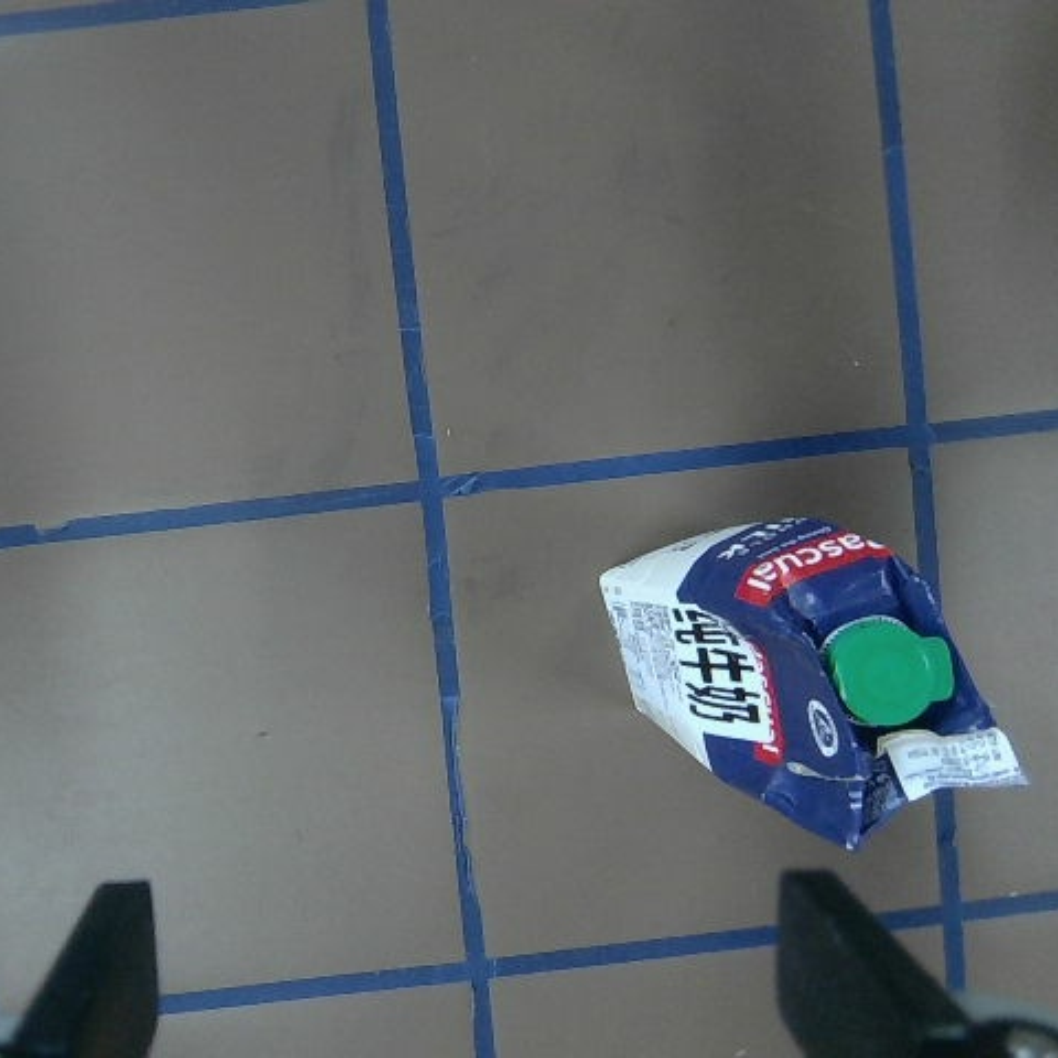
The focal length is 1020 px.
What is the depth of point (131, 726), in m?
0.489
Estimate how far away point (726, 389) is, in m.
0.483
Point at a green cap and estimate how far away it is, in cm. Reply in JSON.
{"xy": [891, 671], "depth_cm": 30.3}
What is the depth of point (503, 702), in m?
0.491
